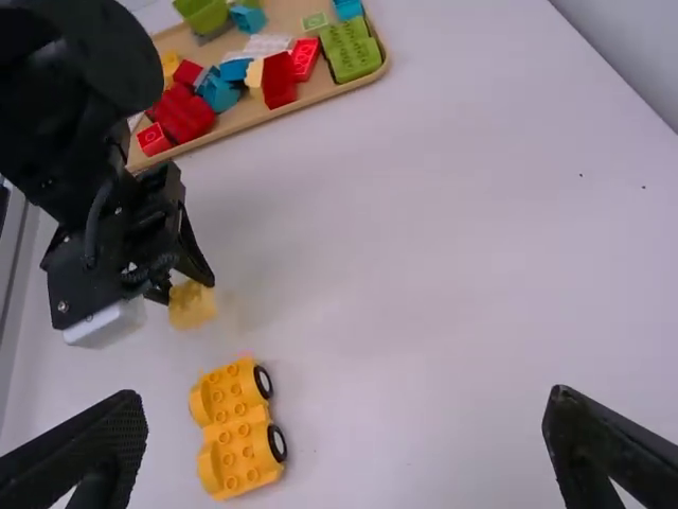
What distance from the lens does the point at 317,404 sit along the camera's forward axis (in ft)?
1.07

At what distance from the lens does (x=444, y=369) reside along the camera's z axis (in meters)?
0.32

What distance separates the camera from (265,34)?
0.57 meters

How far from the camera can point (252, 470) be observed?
0.961 feet

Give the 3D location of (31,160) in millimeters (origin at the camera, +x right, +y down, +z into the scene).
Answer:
(-175, -56, 233)

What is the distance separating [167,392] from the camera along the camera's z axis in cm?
36.2

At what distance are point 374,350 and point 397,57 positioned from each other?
35.2 centimetres

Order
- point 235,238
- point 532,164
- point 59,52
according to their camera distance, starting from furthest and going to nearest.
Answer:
1. point 235,238
2. point 532,164
3. point 59,52

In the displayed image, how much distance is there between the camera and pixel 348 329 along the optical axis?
35.1 cm

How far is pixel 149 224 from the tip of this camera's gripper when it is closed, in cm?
22.3

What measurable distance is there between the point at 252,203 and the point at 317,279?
12.1 centimetres

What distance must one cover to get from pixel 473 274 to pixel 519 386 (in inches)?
3.74

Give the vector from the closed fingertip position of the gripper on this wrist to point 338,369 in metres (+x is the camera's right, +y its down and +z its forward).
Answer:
(-0.002, 0.054, 0.242)

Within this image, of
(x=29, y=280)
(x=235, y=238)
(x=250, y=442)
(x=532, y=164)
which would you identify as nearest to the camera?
(x=250, y=442)

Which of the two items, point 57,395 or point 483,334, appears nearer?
point 483,334

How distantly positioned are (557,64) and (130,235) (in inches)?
17.41

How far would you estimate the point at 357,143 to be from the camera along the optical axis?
444mm

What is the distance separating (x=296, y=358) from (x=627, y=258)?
0.28 metres

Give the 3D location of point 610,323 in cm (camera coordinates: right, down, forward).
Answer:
(20.0, 4.8, 30.5)

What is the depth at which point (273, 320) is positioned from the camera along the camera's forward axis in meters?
0.37

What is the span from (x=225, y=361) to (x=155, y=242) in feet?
0.45

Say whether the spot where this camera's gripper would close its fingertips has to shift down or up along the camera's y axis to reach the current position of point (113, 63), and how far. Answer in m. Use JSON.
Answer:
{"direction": "up", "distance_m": 0.132}

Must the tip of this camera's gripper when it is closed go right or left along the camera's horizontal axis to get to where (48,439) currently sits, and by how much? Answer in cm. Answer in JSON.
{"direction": "left", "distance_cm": 5.0}

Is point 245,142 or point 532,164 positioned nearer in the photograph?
point 532,164

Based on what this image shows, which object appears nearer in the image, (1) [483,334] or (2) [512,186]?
(1) [483,334]

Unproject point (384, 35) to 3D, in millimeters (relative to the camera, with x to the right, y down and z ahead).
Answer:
(55, -280, 517)

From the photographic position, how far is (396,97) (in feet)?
1.51
